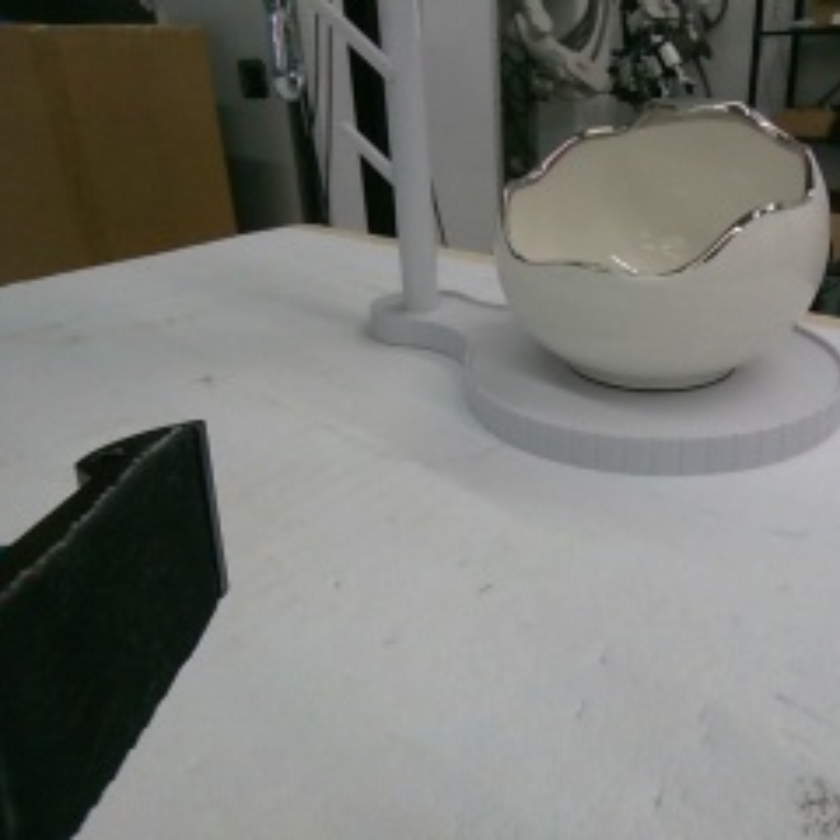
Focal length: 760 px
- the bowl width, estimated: 12.1 centimeters
